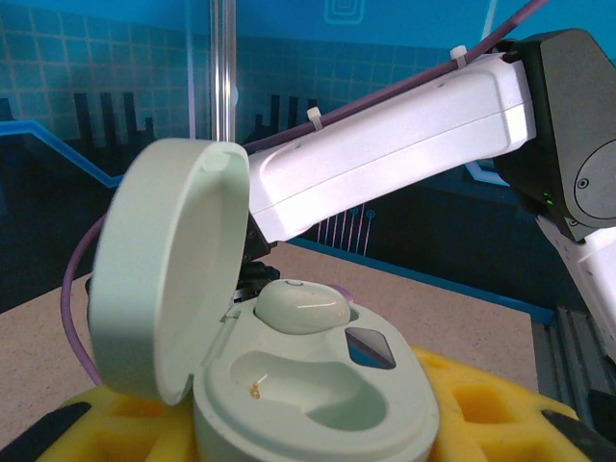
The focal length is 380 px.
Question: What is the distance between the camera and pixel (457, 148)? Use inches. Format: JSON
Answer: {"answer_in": 8.9}

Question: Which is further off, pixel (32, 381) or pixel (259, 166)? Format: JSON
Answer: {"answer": "pixel (32, 381)"}

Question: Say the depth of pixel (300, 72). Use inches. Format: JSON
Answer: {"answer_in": 29.1}

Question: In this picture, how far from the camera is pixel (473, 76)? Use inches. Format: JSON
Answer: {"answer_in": 8.4}

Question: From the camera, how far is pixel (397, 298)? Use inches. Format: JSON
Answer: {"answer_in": 25.6}

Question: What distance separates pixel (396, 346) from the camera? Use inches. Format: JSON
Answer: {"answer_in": 2.8}

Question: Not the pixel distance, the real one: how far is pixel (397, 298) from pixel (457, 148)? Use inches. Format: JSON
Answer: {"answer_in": 18.1}

